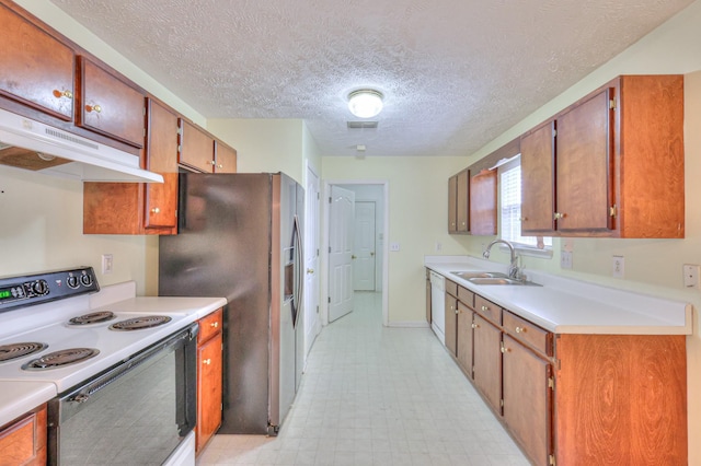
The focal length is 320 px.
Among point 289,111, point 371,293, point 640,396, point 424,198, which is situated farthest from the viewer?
point 371,293

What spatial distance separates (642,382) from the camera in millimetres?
1460

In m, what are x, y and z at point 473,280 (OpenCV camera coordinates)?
(1.12, 0.43, 2.88)

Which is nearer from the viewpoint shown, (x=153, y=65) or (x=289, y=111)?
(x=153, y=65)

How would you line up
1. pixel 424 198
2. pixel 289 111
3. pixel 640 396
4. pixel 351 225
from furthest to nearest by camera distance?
pixel 351 225 > pixel 424 198 > pixel 289 111 > pixel 640 396

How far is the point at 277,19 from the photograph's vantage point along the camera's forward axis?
1557 millimetres

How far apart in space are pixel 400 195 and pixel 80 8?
3512mm

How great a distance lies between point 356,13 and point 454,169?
124 inches

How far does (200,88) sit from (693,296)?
10.0 feet

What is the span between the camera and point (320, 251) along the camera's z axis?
423cm

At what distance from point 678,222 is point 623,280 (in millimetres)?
462

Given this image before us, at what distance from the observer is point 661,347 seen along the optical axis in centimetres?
146

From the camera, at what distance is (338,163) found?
4.32m

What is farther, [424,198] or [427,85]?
[424,198]

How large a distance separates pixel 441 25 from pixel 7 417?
7.09ft

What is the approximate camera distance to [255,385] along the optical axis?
80.1 inches

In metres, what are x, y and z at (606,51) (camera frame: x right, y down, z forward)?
(1.43, -1.01, 1.78)

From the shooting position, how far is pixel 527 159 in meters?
2.19

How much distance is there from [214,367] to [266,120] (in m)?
2.12

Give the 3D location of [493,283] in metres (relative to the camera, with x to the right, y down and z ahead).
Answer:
(1.31, 0.47, 2.92)

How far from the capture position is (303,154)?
3.01 m

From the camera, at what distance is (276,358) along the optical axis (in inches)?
80.4

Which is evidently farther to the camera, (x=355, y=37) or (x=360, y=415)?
(x=360, y=415)
